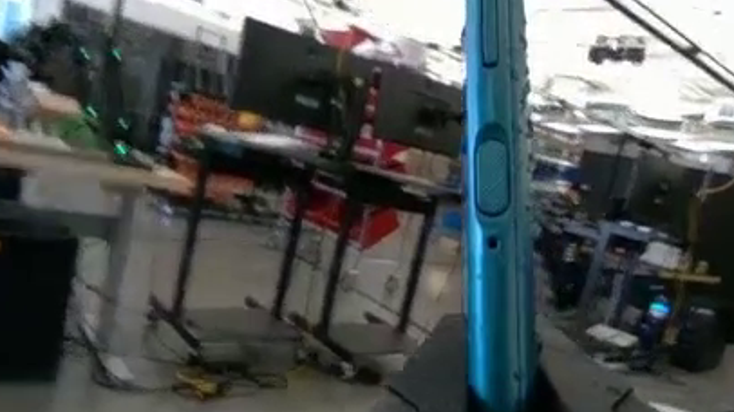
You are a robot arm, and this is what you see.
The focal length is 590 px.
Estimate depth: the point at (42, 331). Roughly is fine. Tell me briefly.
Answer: Roughly 8 feet.
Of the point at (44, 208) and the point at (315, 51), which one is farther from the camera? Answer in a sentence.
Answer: The point at (315, 51) lies farther out.
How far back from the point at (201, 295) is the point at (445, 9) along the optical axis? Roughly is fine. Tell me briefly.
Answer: Close to 5 feet.
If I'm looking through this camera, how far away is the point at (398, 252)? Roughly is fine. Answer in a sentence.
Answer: I'd estimate 16 feet.
